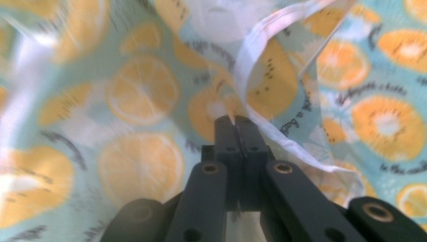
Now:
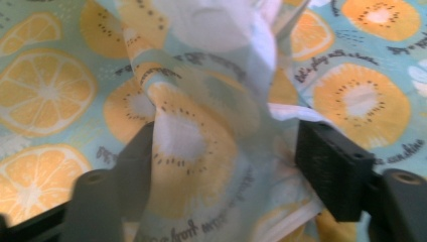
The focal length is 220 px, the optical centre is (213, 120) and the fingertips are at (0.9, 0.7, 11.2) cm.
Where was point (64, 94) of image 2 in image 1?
[155, 92]
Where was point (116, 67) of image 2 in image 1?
[193, 75]
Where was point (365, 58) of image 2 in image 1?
[394, 89]
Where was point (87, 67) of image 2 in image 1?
[173, 73]
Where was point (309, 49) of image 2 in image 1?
[346, 82]
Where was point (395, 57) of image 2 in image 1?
[421, 89]
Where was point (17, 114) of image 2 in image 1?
[122, 106]
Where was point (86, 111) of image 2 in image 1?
[174, 110]
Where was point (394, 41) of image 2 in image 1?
[421, 75]
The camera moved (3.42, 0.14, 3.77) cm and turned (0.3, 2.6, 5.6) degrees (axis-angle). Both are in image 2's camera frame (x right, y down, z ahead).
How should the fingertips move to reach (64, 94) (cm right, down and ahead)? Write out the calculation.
Match in image 1: (155, 92)
Lens distortion: small
With the camera's turn undone = (155, 92) rotated by (-0.3, -2.6, -5.6) degrees = (142, 99)
Shift in x = 142 - 64 = 78 px
Pixels from centre = 142 - 213 = -71 px
Depth = (focal length · move right - pixels from centre · move ahead) / shift = (220 · 3.42 - (-71) · 3.77) / 78 = (752.4 - (-267.67)) / 78 = 1020.07 / 78 = 13.1 cm
Right of the camera = (x - centre x) · depth / focal length = (64 - 213) · 13.1 / 220 = -8.9 cm
Down from the camera = (y - centre y) · depth / focal length = (94 - 120) · 13.1 / 220 = -1.5 cm
From the fingertips = (right, down, depth) - fingertips = (-8.9, -1.5, 13.1) - (0.9, 0.7, 11.2) = (-9.8, -2.2, 1.9) cm
Between the fingers? no
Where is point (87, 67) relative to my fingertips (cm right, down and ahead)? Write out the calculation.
Match in image 1: (173, 73)
Lens distortion: small
With the camera's turn undone = (173, 73) rotated by (-0.3, -2.6, -5.6) degrees = (158, 78)
Shift in x = 158 - 87 = 71 px
Pixels from centre = 158 - 213 = -55 px
Depth = (focal length · move right - pixels from centre · move ahead) / shift = (220 · 3.42 - (-55) · 3.77) / 71 = (752.4 - (-207.35)) / 71 = 959.75 / 71 = 13.5 cm
Right of the camera = (x - centre x) · depth / focal length = (87 - 213) · 13.5 / 220 = -7.7 cm
Down from the camera = (y - centre y) · depth / focal length = (67 - 120) · 13.5 / 220 = -3.3 cm
From the fingertips = (right, down, depth) - fingertips = (-7.7, -3.3, 13.5) - (0.9, 0.7, 11.2) = (-8.6, -4.0, 2.3) cm
Between the fingers? no
